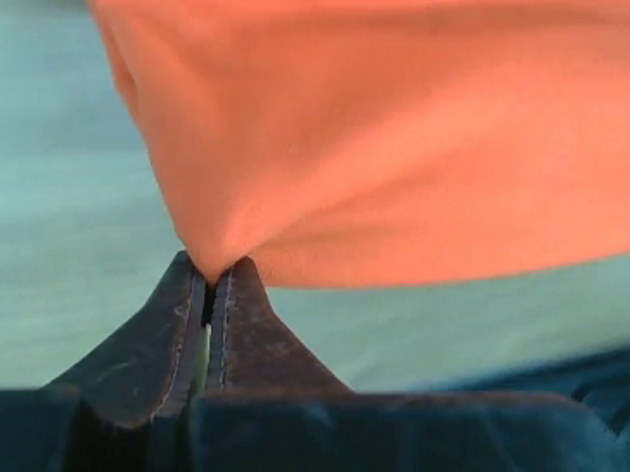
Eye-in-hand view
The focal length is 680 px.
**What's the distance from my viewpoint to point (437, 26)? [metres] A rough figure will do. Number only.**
0.27

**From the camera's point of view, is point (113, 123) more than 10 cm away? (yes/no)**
Yes.

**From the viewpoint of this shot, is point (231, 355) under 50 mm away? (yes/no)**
No.

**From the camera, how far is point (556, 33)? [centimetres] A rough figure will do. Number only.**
29

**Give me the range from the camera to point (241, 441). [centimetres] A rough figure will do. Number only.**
3

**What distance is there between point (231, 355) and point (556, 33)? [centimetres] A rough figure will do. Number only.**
25

